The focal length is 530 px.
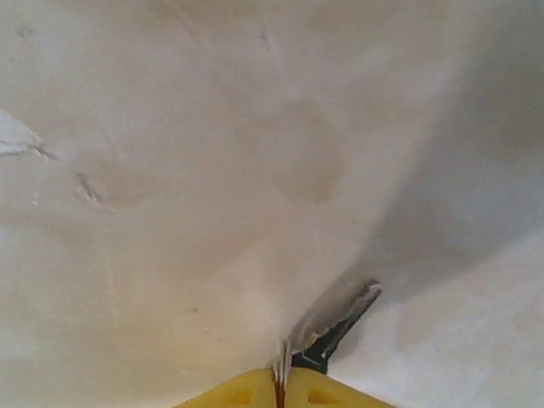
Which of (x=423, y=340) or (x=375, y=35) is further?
(x=423, y=340)

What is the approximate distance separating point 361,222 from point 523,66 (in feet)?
0.12

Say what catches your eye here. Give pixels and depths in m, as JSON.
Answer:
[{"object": "key", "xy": [333, 323], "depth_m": 0.098}]

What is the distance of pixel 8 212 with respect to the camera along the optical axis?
0.07 metres

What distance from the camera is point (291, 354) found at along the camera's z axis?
99mm

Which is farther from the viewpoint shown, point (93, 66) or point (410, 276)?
point (410, 276)

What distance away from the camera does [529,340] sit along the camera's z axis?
112 millimetres

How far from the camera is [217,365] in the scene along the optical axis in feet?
0.32

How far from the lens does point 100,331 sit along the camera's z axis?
8.8 centimetres

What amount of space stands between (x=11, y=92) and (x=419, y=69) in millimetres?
57

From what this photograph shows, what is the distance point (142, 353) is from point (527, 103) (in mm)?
77

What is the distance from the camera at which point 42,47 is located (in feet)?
0.22

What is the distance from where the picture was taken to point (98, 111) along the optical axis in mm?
71

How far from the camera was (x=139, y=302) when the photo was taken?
86 mm

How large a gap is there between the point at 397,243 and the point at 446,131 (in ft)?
0.07

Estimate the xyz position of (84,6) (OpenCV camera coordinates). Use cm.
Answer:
(-2.3, -2.5, 6.5)

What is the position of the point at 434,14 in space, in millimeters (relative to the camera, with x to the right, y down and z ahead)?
(23, -27, 75)

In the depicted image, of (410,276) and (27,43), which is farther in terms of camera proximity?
(410,276)
